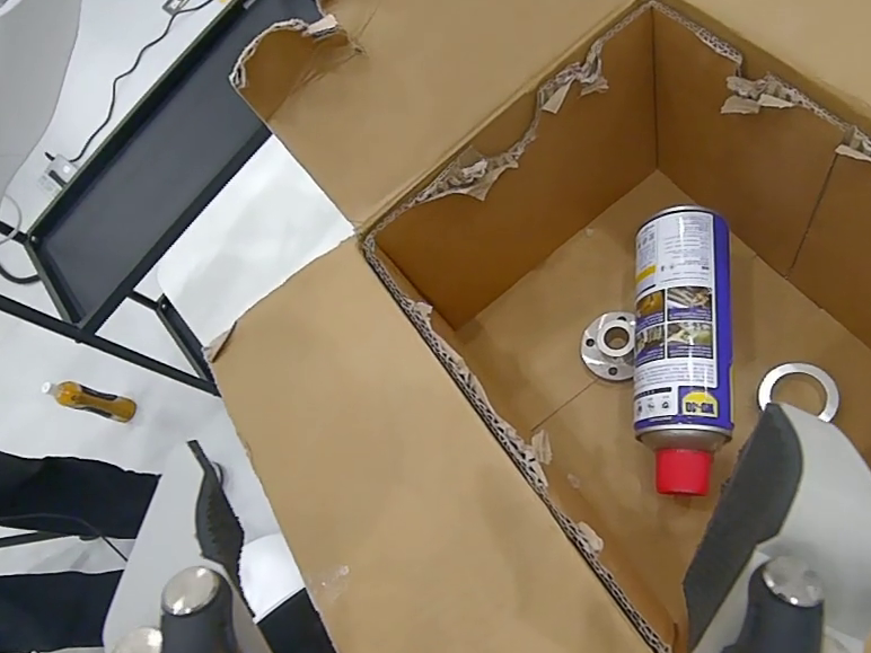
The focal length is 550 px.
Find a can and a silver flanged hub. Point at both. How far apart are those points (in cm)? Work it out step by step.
Can: at (682, 247), depth: about 37.5 cm
Silver flanged hub: at (607, 346), depth: about 42.5 cm
Difference across the image: about 7.8 cm
Depth difference = 42.5 - 37.5 = 5.0 cm
Straight-line distance = sqrt(difference across the image^2 + depth difference^2) = sqrt(7.8^2 + 5.0^2) = 9.3 cm
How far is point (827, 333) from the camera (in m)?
0.391
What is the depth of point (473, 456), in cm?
26.9
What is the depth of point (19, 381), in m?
1.427
